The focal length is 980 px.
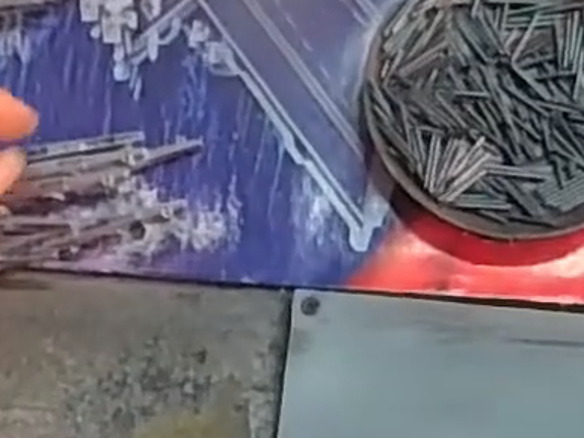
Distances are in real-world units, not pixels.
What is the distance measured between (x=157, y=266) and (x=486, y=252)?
0.129 m

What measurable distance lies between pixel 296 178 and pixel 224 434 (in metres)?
0.105

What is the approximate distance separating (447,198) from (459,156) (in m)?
0.018

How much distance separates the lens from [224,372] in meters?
0.379

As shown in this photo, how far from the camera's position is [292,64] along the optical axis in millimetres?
416

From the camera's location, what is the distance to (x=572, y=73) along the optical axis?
399 millimetres

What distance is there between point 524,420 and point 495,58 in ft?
0.482

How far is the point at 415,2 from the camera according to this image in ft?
1.319

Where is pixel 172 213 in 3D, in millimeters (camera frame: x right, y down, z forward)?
(-46, -1, 396)

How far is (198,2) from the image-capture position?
1.398 ft

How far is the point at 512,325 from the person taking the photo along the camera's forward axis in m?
0.368

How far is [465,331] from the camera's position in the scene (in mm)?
368

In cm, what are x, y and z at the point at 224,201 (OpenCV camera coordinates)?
(-2.6, -0.6, 39.8)

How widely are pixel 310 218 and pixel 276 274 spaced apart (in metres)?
0.027

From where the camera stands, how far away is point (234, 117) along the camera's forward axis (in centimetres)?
41.0

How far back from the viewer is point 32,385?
383 mm

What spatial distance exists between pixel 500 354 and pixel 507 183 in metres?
0.067

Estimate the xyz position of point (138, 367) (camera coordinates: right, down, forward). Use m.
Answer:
(-0.059, 0.058, 0.382)
